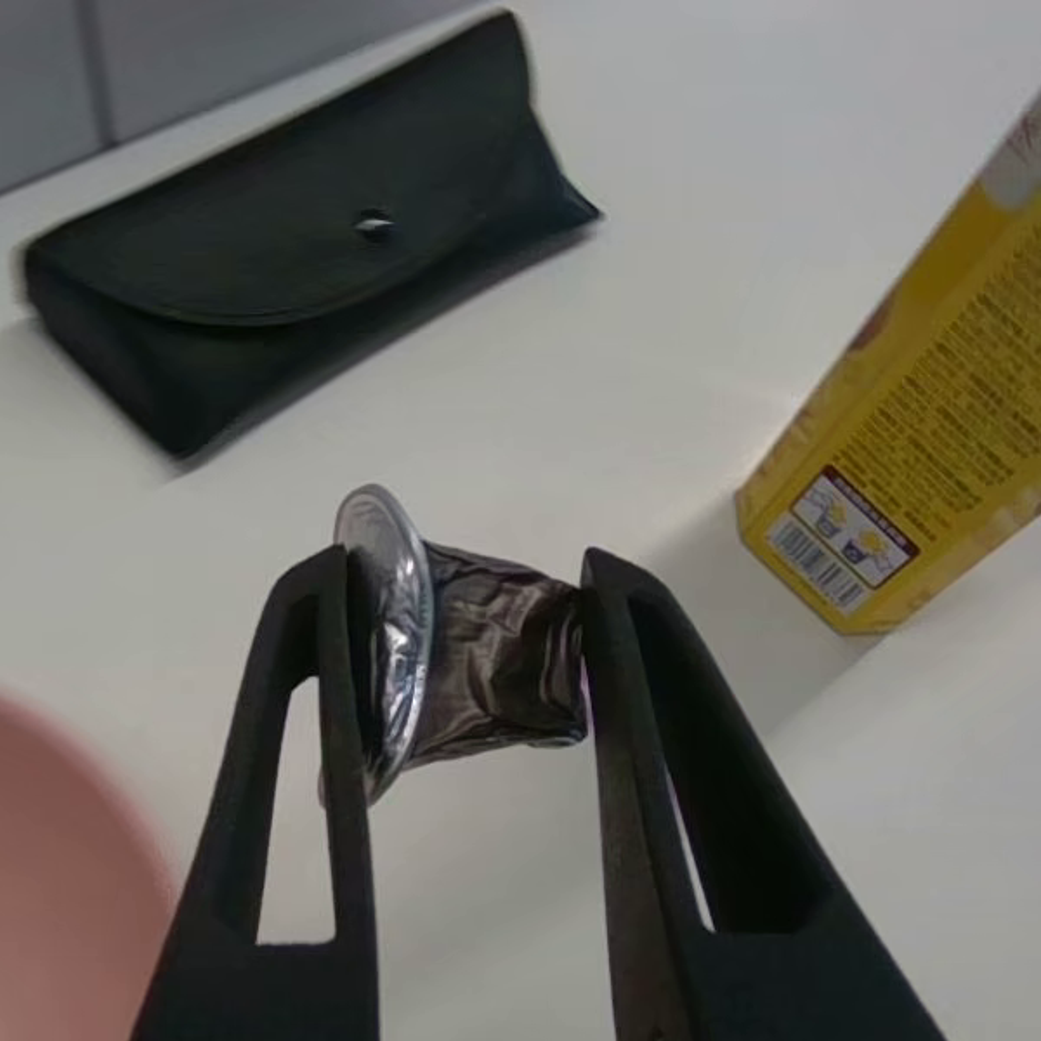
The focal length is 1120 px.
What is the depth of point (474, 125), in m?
0.352
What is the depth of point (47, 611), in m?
0.307
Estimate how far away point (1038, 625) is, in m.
0.327
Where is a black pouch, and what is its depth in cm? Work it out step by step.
Position in the image: (216, 288)
Edges: (259, 134), (366, 353)
Size in pixels = sqrt((366 - 259)^2 + (353 - 134)^2) = 244 px
Physical size ≈ 7.4 cm
Depth = focal length * physical size / size in pixels = 1120 * 7.4 / 244 = 34.0 cm
